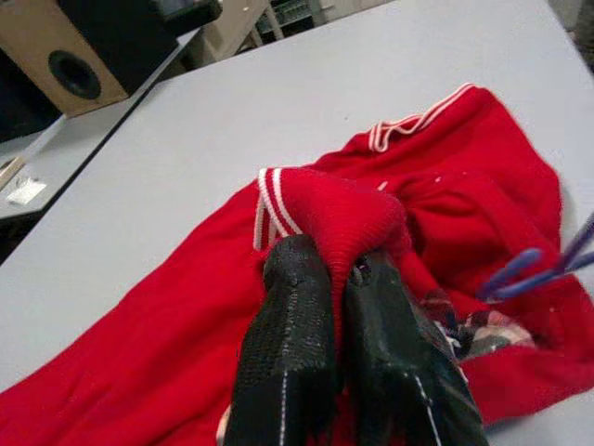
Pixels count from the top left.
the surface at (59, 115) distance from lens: 98 cm
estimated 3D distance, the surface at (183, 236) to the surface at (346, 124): 22 cm
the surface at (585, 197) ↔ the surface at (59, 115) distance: 115 cm
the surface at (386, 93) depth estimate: 43 cm
